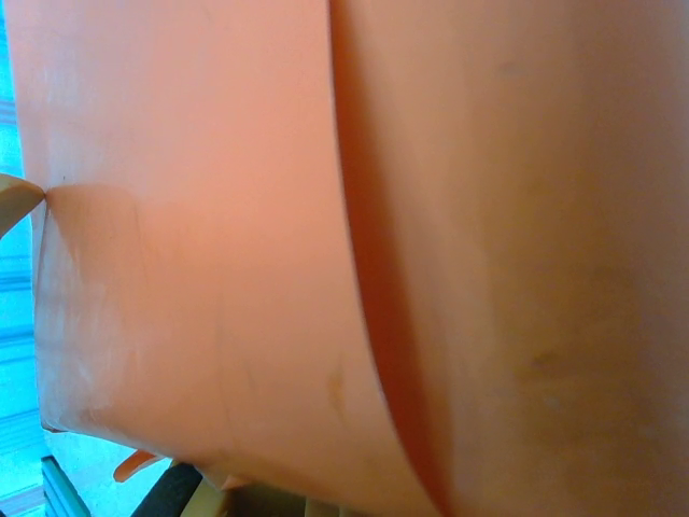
> What's the range from the camera to the surface at (218, 470) (m)? Roughly is fine. Just the number.
0.06
> What's the range from the camera to the surface at (19, 256) (m)? Roughly is fine. Just the number.
0.56
> What's the range from the camera to the surface at (39, 472) (m)? Roughly is fine. Just the number.
0.59
> What's the range from the camera to the surface at (43, 474) (m)? Roughly is fine. Just the number.
0.58
> What's the range from the camera to the surface at (204, 474) (m)? Roughly is fine. Just the number.
0.06
> What's the range from the camera to the surface at (17, 374) (m)? Roughly is fine. Just the number.
0.56
> Less than 0.1 m between the lens and the surface at (321, 493)? Return a boolean.
true
